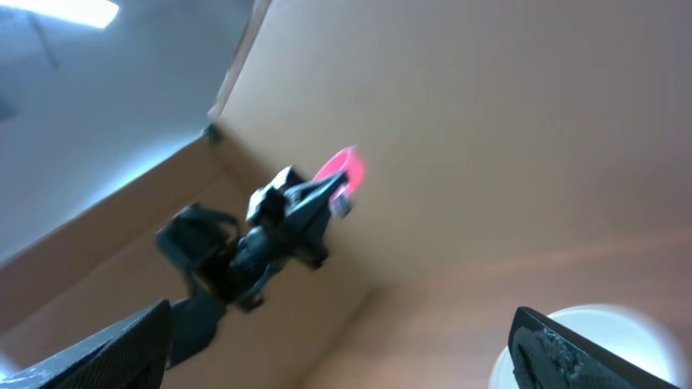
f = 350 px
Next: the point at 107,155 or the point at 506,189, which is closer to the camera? the point at 506,189
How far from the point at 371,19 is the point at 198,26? 2.32m
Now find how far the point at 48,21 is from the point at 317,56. 2.10m
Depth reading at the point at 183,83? 2.31m
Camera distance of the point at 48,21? 1.93m
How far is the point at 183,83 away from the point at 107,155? 0.66m
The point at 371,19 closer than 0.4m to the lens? no
